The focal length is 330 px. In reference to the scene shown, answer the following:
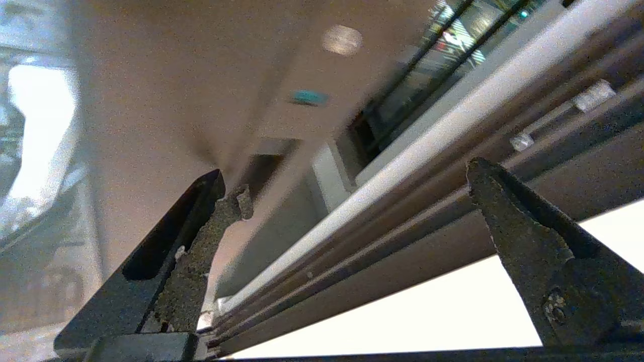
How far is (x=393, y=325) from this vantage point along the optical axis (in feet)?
1.271

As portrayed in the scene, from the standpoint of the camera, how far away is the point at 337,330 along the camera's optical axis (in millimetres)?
464

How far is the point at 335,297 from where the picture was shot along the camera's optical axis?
448 millimetres

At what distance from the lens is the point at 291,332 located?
56.1cm

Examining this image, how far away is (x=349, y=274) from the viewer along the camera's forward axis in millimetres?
418

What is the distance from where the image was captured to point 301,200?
1.402 meters

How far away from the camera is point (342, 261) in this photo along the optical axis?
41.3 centimetres

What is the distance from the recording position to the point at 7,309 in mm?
854

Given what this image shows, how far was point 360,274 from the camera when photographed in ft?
1.341

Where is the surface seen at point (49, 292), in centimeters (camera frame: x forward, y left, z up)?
(90.5, 78.0, -31.4)
